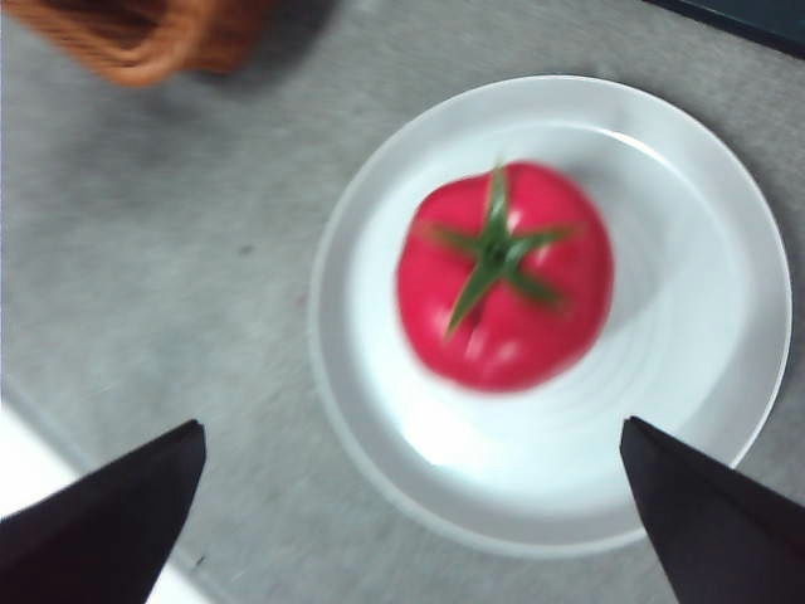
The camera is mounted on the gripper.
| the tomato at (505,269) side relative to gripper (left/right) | right |
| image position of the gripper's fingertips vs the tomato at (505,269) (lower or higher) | lower |
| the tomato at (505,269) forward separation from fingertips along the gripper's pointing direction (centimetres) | 6.2 |
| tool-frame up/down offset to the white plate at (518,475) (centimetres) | 7.8 down |
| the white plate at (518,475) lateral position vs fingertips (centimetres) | 4.2 to the right |
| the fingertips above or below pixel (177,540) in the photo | above |
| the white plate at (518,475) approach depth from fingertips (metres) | 0.086 |
